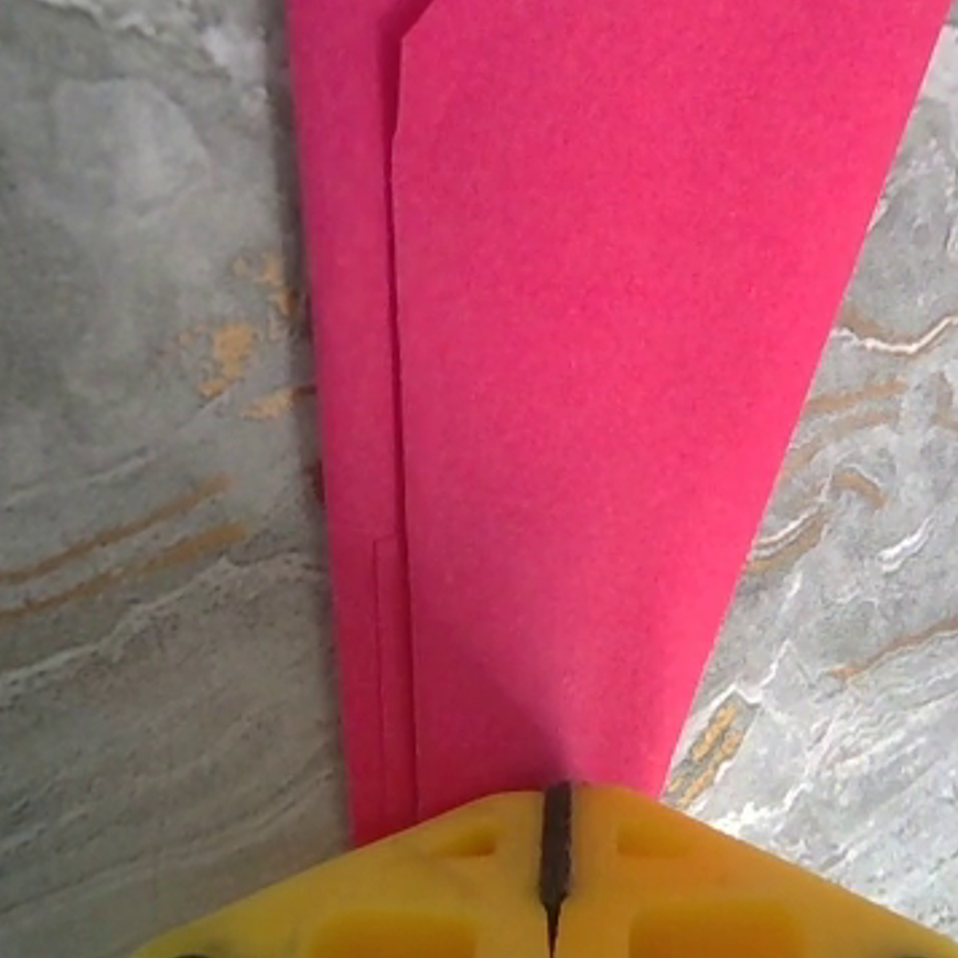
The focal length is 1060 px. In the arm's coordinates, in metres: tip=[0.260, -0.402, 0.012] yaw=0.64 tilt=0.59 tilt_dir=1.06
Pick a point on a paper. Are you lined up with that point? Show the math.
Paper: at (613, 49)
Where the gripper would land: (538, 841)
Error right in the picture ≈ 0.005 m
Error up in the picture ≈ 0.066 m
Picture right, in the arm's axes = (cos(yaw), sin(yaw)) = (cos(0.64), sin(0.64)) = (0.802, 0.597)
Picture up, in the arm's axes = (-sin(yaw), cos(yaw)) = (-0.597, 0.802)
Move = error right × picture right + error up × picture up = 0.005 × (0.802, 0.597) + 0.066 × (-0.597, 0.802) = (-0.035, 0.056) m
Goal = tip + move = (0.260, -0.402) + (-0.035, 0.056) = (0.225, -0.346) m
Distance to move = √((-0.035)² + 0.056²) = 0.066 m
Lined up (within 0.02 m)? 0.066 ≥ 0.02, so no
